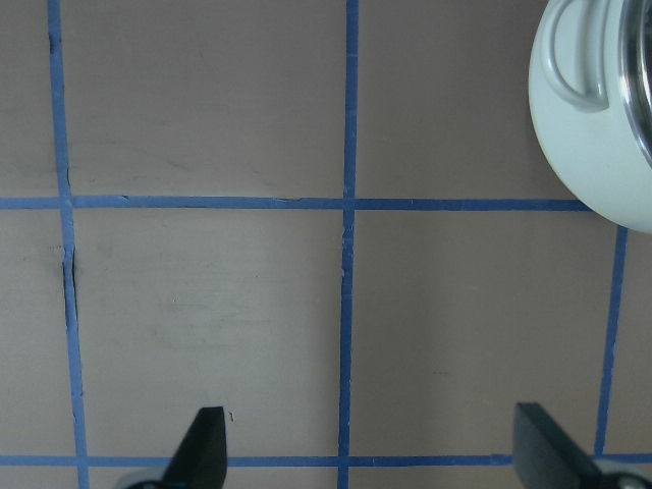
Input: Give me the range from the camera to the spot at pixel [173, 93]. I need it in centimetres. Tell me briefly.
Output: The spot at pixel [173, 93] sits about 38.9 cm away.
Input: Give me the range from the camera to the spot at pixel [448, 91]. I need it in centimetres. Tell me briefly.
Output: The spot at pixel [448, 91] sits about 39.3 cm away.
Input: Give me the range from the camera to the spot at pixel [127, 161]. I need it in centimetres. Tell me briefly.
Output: The spot at pixel [127, 161] sits about 39.7 cm away.
